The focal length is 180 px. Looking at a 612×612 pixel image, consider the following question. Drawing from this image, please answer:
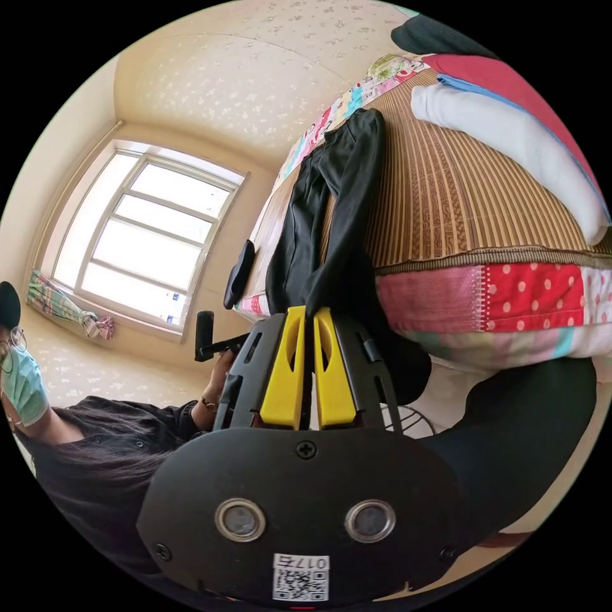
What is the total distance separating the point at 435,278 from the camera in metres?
0.148

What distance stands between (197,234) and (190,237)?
2.88 inches

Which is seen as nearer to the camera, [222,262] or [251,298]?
[251,298]

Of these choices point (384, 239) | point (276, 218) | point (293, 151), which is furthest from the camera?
point (293, 151)

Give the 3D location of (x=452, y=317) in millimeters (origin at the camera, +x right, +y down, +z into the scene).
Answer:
(142, 6, 140)

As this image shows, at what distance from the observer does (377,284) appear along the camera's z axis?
206 millimetres

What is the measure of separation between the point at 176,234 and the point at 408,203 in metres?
2.052

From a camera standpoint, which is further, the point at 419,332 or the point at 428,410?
the point at 428,410

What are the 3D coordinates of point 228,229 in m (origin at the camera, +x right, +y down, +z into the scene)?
(-0.776, -0.815, 1.572)

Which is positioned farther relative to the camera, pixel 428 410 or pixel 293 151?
pixel 293 151

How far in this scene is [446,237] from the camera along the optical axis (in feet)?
0.461

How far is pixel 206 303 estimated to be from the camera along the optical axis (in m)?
1.531

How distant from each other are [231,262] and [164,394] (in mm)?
1270

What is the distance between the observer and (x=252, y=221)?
166.3cm

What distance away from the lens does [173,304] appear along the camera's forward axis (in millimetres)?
1450

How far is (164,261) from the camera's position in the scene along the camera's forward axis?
4.645ft

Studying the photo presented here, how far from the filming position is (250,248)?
898 millimetres

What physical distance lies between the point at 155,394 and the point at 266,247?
116.5cm

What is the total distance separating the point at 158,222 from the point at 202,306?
1.065 meters

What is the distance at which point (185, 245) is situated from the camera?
151.6 cm

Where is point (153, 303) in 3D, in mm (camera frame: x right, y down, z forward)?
(-1483, -81, 1365)

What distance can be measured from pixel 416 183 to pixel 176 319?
191.4cm

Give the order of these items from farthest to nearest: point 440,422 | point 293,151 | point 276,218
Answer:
point 293,151 > point 276,218 > point 440,422
